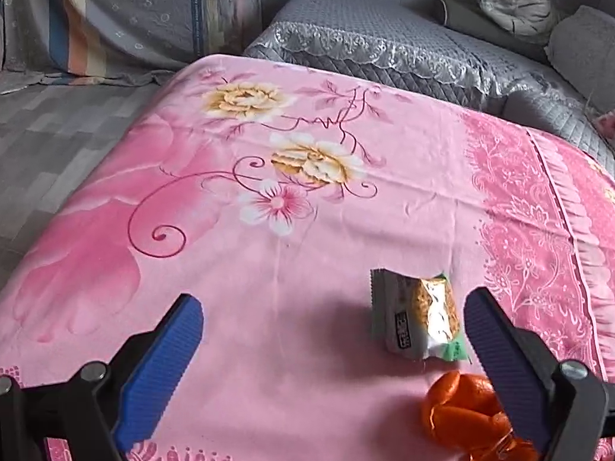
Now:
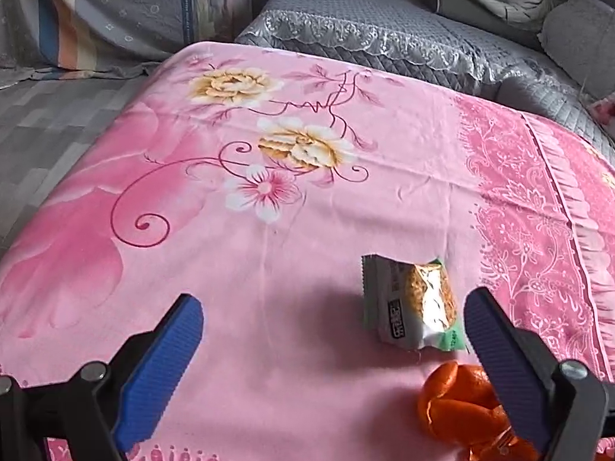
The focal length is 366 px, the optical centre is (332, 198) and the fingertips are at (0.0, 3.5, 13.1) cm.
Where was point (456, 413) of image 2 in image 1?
[458, 419]
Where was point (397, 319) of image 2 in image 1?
[403, 330]
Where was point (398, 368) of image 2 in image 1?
[404, 377]
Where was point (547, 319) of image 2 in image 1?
[547, 332]
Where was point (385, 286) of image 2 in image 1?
[392, 299]
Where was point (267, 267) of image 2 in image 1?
[280, 279]
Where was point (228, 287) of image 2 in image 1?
[242, 297]
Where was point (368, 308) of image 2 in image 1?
[376, 320]
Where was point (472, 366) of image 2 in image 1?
[474, 375]
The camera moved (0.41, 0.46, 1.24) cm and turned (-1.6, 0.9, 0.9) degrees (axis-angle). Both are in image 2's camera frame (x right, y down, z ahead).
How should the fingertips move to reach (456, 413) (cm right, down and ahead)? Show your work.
Same point in image 1: (458, 419)
Lens distortion: too large to triangulate
Estimated depth ≈ 16.6 cm
Right of the camera ≈ 6.8 cm
Down from the camera ≈ 11.7 cm
From the fingertips = (right, down, depth) - fingertips = (6.8, 11.7, 16.6) - (0.0, 3.5, 13.1) = (6.8, 8.2, 3.5) cm
If I closed now, would that point be between the fingertips? no
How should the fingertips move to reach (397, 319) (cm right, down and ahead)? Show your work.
Same point in image 1: (403, 330)
Lens distortion: small
With the camera's turn undone = (403, 330) rotated by (1.6, -0.9, -0.9) degrees = (398, 317)
Parallax in y = 317 - 319 = -2 px, too small to triangulate
Estimated depth ≈ 20.8 cm
Right of the camera ≈ 3.8 cm
Down from the camera ≈ 7.2 cm
From the fingertips = (right, down, depth) - fingertips = (3.8, 7.2, 20.8) - (0.0, 3.5, 13.1) = (3.8, 3.7, 7.7) cm
If I closed now, would that point be between the fingertips? no
